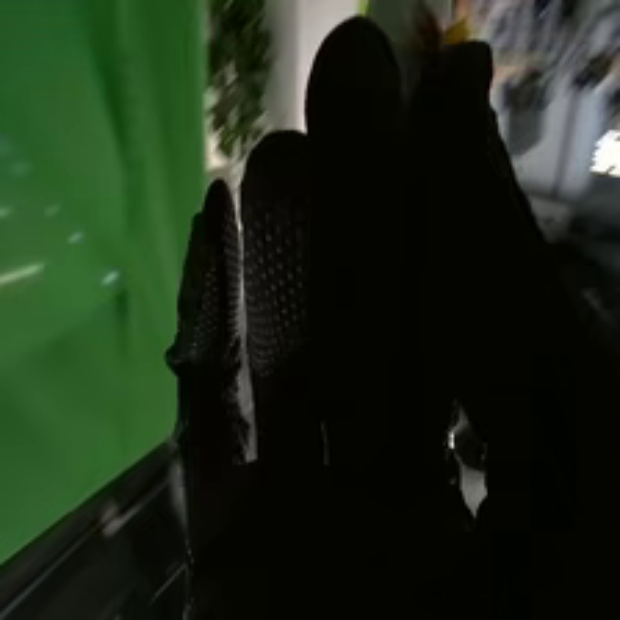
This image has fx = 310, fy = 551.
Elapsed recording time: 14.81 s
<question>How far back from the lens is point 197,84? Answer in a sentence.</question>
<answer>Its depth is about 125.9 centimetres.</answer>
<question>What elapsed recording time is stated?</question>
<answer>The stated elapsed recording time is 14.81 s.</answer>
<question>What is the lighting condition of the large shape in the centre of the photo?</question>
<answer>Very dark, almost a silhouette.</answer>
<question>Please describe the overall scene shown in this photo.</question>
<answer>A very dark, finger-like shape, with a dotted texture visible on part of it, fills the centre and lower part of the view. A green, sheet-like surface covers the left side, and some foliage appears beside it near the top. The background at the upper right is blurred and cluttered, with a bright spot near the right edge.</answer>
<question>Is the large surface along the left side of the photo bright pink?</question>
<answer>No, the large surface along the left side is not bright pink.</answer>
